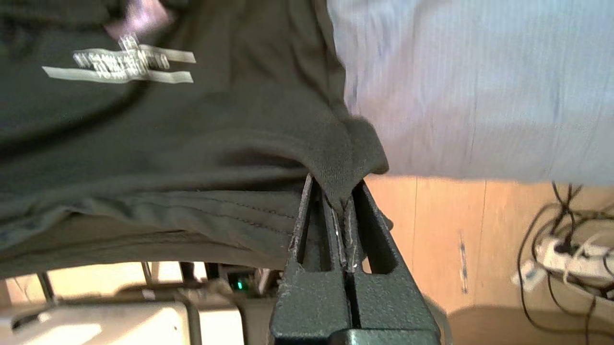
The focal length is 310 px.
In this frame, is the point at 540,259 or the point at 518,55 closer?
the point at 518,55

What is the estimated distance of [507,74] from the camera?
1.064 feet

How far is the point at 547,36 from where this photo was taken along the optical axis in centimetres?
31.0

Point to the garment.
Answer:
(192, 144)

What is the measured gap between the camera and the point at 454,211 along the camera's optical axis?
0.927 metres

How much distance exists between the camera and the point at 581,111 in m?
0.321

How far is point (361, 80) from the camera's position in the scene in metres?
0.349

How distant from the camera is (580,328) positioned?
1.005 metres

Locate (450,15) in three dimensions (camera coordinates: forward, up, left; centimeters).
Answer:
(31.9, 16.5, -14.8)

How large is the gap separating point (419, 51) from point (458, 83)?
0.055m

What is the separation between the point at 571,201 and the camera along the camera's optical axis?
87.4 centimetres

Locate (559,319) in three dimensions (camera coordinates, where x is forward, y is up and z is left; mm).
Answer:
(1005, -482, -828)

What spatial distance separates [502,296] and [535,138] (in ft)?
2.901

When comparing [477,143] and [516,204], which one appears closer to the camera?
[477,143]

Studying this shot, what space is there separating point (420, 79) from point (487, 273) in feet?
2.916

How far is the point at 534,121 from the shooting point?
0.334 m

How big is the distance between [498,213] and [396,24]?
0.801 meters
